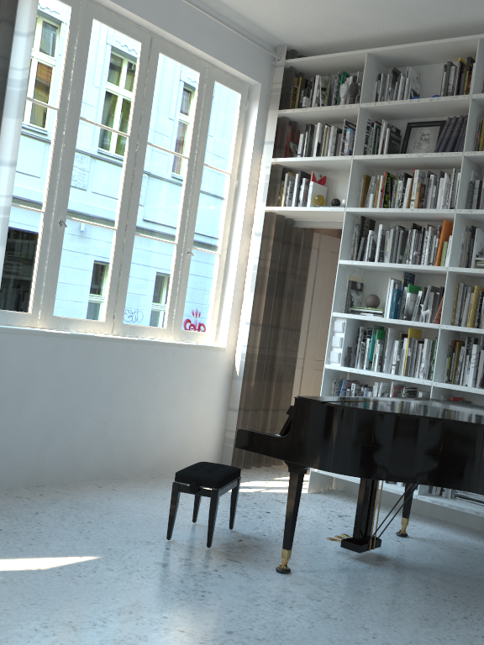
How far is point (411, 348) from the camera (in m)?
5.028
